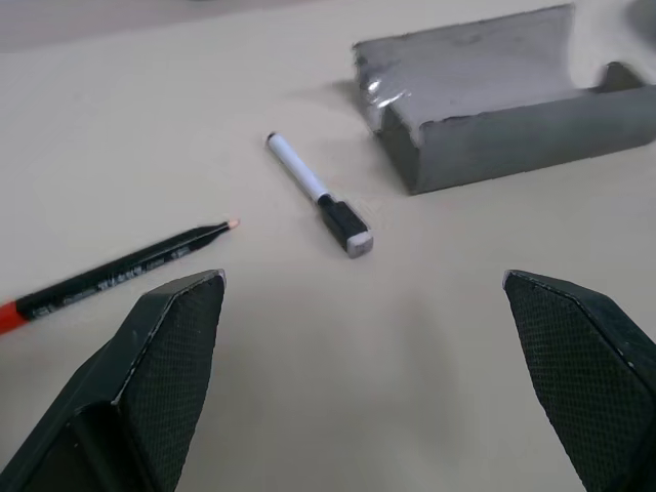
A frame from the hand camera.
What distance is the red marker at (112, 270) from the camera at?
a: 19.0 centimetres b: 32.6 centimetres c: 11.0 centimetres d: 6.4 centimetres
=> a: 19.0 centimetres
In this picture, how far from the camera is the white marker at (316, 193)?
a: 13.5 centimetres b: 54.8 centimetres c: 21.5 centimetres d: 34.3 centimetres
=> c: 21.5 centimetres
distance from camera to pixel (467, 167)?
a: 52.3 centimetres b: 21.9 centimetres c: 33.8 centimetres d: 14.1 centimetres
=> b: 21.9 centimetres
